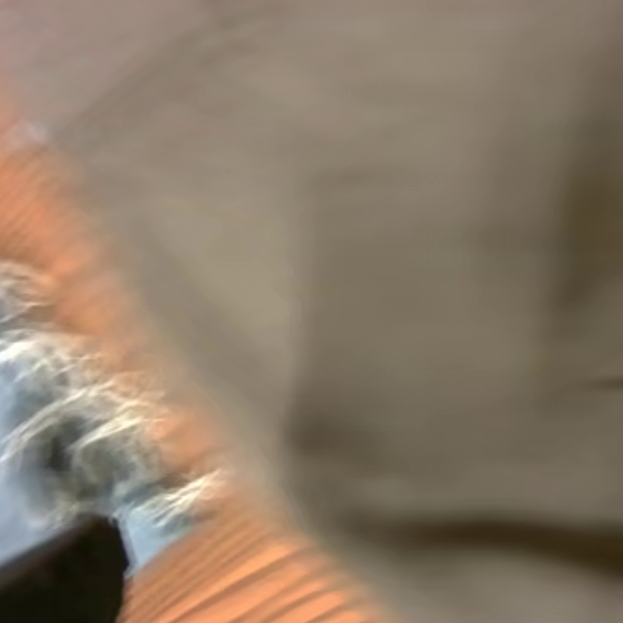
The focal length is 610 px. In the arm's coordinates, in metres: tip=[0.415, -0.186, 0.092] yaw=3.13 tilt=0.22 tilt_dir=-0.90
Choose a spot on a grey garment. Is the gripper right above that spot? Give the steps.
Grey garment: pixel (567, 236)
Spot straight below the gripper: (442, 366)
Offset right in the image: about 0.034 m
Offset up in the image: about 0.039 m
Image right, in the arm's axes = (cos(yaw), sin(yaw)) = (cos(3.13), sin(3.13)) = (-1.000, 0.012)
Image up, in the arm's axes = (-sin(yaw), cos(yaw)) = (-0.012, -1.000)
Move = offset right * image right + offset up * image up = 0.034 * (-1.000, 0.012) + 0.039 * (-0.012, -1.000) = (-0.034, -0.039) m
Goal = tip + move = (0.415, -0.186) + (-0.034, -0.039) = (0.381, -0.225) m
Length of the move = sqrt((-0.034)^2 + (-0.039)^2) = 0.052 m
Lined up (within 0.02 m)? 0.052 >= 0.02, so no
